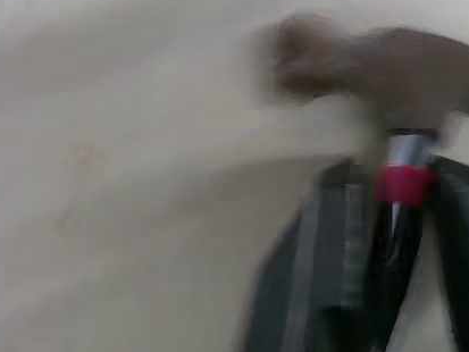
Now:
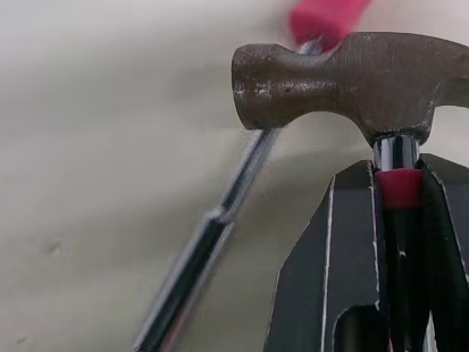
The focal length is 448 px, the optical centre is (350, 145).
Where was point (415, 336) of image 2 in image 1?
on the gripper
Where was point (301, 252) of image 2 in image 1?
on the gripper
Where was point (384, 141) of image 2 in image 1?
moved
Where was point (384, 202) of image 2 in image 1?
on the gripper
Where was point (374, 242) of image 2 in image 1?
on the gripper
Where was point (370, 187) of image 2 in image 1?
on the gripper
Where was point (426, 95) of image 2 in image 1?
moved
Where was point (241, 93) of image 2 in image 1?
moved
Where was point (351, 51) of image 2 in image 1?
moved
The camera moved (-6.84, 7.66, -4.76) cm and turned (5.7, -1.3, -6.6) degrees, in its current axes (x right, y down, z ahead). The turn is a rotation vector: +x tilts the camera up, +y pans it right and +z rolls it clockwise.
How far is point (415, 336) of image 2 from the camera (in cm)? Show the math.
Same point in image 1: it moves with the camera, so can't triangulate
Depth ~ 7.7 cm
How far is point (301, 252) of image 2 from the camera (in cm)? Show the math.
Same point in image 1: it moves with the camera, so can't triangulate
Depth ~ 6.7 cm
